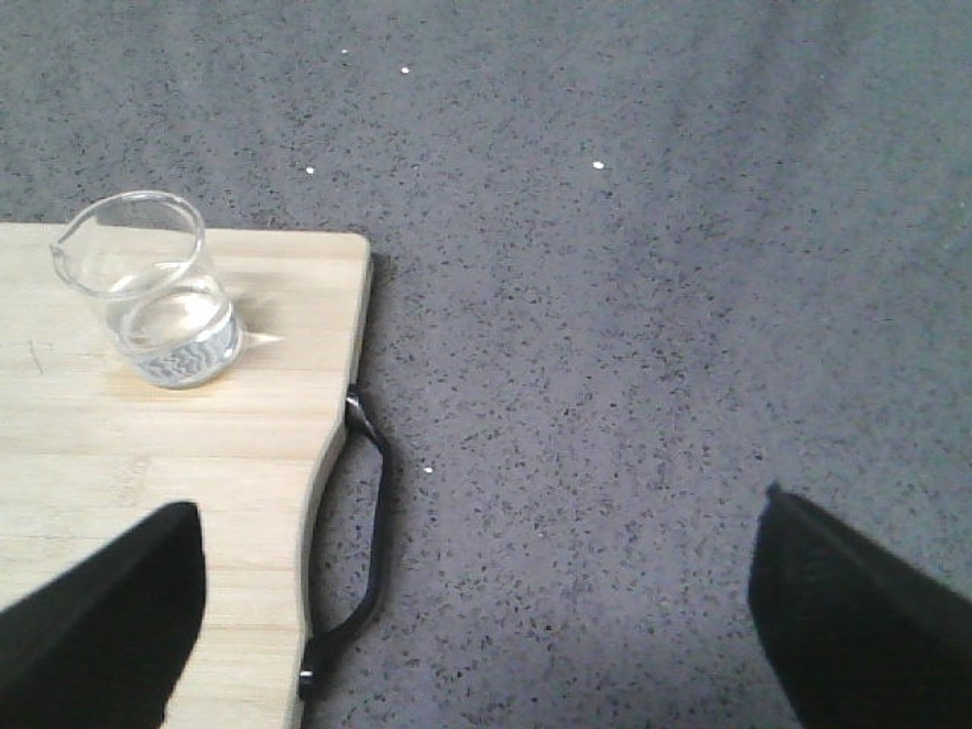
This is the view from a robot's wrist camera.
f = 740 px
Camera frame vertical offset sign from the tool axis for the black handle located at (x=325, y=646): Down.
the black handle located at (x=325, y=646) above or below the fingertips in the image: Below.
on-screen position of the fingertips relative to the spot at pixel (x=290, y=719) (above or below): Above.
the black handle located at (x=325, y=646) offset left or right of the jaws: Left: 52 mm.
